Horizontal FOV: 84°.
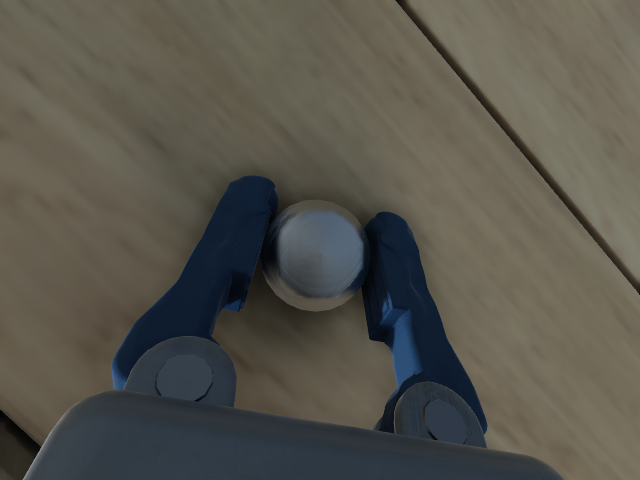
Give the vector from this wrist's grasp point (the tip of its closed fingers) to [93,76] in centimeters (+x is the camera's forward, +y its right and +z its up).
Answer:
(0.0, -7.8, 5.1)

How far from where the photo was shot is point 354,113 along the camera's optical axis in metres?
0.142

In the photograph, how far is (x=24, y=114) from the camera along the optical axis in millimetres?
118

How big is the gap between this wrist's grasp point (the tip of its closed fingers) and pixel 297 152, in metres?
0.032

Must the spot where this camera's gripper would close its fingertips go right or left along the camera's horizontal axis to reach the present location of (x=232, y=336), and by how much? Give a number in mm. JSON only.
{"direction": "left", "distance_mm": 30}

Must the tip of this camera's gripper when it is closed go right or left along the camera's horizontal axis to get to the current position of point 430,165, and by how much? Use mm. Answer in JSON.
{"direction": "right", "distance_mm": 46}

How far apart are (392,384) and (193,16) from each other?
0.157 m

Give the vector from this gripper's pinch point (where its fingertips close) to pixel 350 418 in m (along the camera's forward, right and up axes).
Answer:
(0.010, 0.012, -0.073)

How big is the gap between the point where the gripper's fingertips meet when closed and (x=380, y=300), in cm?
3.8

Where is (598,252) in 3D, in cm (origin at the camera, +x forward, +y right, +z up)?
(16.1, 12.6, -0.6)

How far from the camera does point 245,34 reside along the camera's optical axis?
13.5cm

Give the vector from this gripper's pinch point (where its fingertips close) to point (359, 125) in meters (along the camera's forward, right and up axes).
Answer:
(0.019, 0.016, 0.040)

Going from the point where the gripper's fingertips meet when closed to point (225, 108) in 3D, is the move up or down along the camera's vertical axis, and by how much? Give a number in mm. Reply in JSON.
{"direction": "up", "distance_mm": 43}

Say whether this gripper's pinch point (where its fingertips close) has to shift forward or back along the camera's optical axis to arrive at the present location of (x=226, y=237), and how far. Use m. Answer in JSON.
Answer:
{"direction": "back", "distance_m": 0.029}

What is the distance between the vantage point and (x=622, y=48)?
0.173m

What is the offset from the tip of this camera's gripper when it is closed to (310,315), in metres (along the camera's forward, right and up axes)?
(0.010, -0.003, -0.034)

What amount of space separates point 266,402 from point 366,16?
156 mm

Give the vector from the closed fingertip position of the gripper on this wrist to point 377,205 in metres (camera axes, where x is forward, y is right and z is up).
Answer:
(0.018, 0.023, 0.008)

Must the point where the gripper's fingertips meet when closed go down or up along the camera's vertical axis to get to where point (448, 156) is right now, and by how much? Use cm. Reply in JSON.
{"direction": "up", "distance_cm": 2.9}

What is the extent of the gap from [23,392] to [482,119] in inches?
7.74
